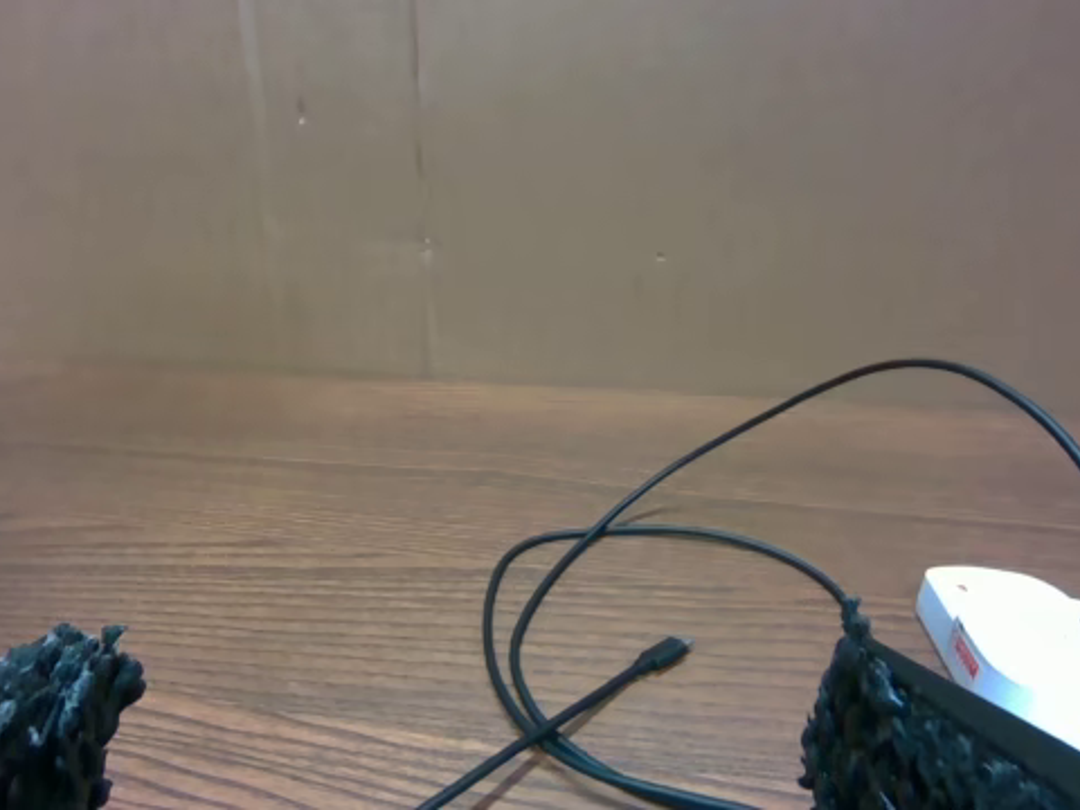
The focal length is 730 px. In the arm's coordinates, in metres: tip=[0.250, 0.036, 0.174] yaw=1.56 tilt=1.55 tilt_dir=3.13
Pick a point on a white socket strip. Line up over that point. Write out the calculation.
White socket strip: at (1054, 631)
Going straight down, the gripper lands: below the picture
Error right in the picture: about 0.223 m
Error up in the picture: about 0.146 m
Picture right, in the arm's axes = (cos(yaw), sin(yaw)) = (cos(1.56), sin(1.56)) = (0.011, 1.000)
Picture up, in the arm's axes = (-sin(yaw), cos(yaw)) = (-1.000, 0.011)
Move = error right * picture right + error up * picture up = 0.223 * (0.011, 1.000) + 0.146 * (-1.000, 0.011) = (-0.144, 0.225) m
Target = tip + move = (0.250, 0.036) + (-0.144, 0.225) = (0.106, 0.261) m
Distance to move = sqrt((-0.144)^2 + 0.225^2) = 0.267 m
Lined up before moving (within 0.02 m)? 0.267 >= 0.02, so no
